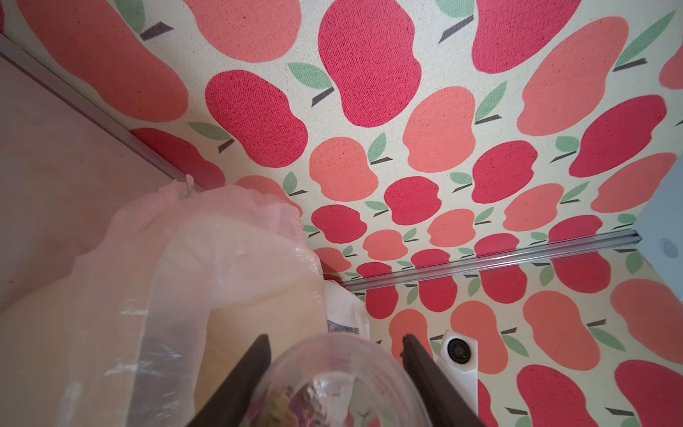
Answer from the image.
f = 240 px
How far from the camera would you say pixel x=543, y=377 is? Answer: 621 mm
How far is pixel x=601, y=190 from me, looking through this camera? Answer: 585 mm
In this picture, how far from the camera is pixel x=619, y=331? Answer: 606 mm
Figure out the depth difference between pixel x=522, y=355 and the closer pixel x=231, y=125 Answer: 246 mm
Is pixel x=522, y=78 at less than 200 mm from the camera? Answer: no
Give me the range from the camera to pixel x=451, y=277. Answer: 839 mm
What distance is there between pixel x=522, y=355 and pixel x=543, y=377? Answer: 55 mm
